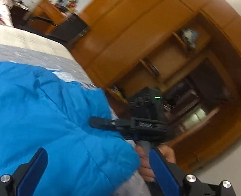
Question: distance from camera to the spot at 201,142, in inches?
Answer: 62.9 in.

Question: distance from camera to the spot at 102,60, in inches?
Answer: 63.8 in.

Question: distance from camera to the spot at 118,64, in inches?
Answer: 61.6 in.

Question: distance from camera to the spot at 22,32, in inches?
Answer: 18.9 in.

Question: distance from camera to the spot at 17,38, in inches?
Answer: 16.7 in.

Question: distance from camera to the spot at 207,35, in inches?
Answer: 58.0 in.

